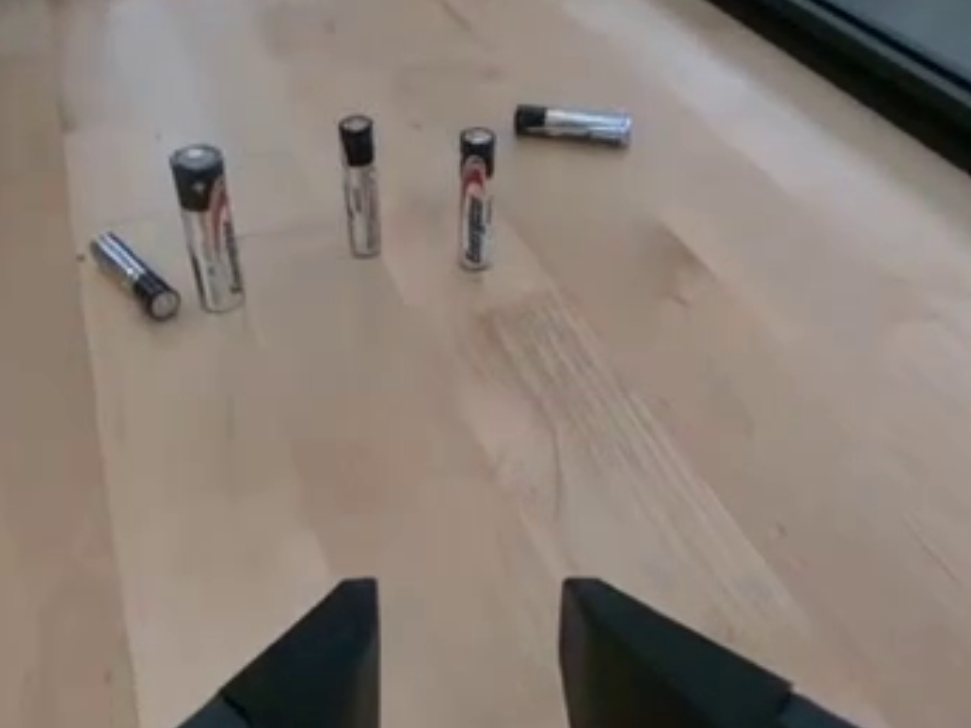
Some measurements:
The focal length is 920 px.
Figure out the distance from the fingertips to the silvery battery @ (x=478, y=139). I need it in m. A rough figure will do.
roughly 0.18 metres

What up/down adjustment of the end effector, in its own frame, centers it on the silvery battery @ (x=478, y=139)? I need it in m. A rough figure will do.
0.05 metres up

